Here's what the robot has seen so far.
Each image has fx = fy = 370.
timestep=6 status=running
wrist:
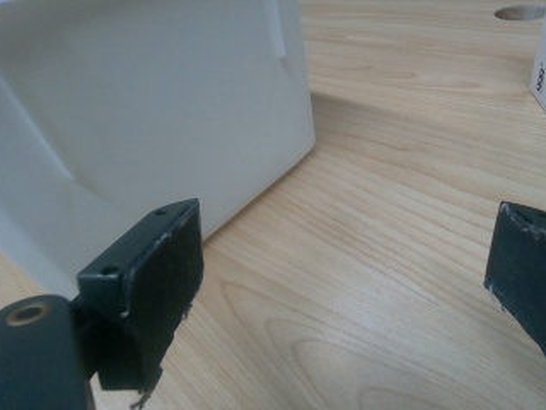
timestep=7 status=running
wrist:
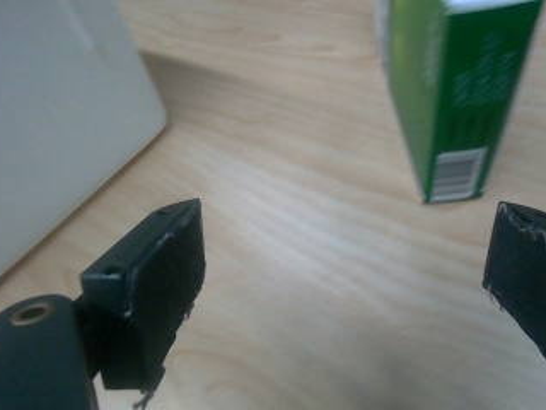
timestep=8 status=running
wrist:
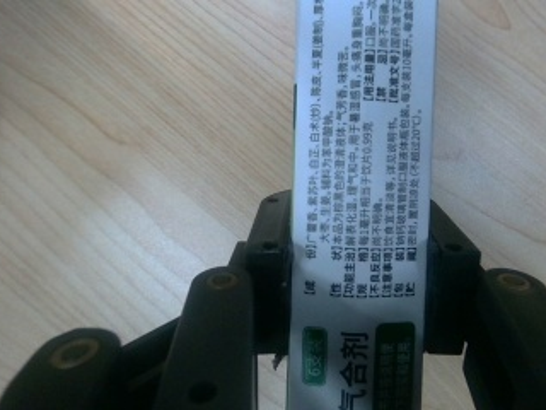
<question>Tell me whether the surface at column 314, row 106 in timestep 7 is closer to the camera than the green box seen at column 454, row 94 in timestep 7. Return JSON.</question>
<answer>{"answer": false}</answer>
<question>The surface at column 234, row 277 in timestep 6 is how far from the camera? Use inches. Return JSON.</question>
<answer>{"answer_in": 6.6}</answer>
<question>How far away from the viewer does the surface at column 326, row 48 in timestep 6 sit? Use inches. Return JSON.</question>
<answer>{"answer_in": 14.3}</answer>
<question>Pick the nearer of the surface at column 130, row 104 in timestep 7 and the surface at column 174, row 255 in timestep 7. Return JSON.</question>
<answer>{"answer": "surface at column 174, row 255 in timestep 7"}</answer>
